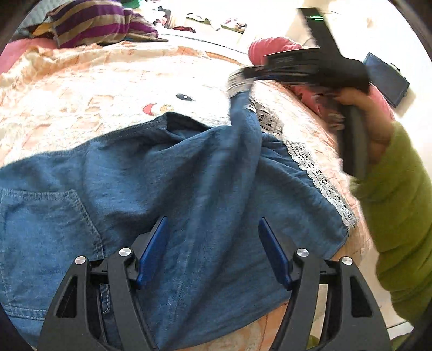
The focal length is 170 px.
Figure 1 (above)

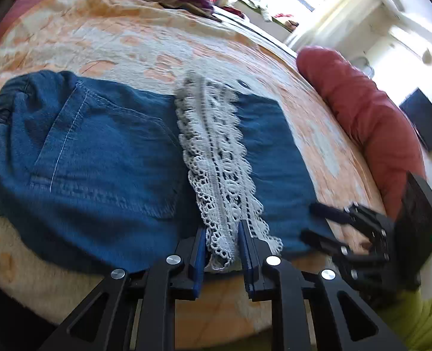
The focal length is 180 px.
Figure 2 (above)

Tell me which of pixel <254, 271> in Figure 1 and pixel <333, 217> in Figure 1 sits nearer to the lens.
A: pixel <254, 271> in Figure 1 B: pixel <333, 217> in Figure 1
A

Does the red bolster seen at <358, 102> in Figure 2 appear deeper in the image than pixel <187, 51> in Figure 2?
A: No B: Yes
B

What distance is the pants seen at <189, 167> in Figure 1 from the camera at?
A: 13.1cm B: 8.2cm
A

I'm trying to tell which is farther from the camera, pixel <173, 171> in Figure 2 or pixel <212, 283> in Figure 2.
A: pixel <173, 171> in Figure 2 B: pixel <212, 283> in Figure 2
A

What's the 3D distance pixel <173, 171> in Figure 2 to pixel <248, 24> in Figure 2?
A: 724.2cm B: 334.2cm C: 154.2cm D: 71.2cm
C

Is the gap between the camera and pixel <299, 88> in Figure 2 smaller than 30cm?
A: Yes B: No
B

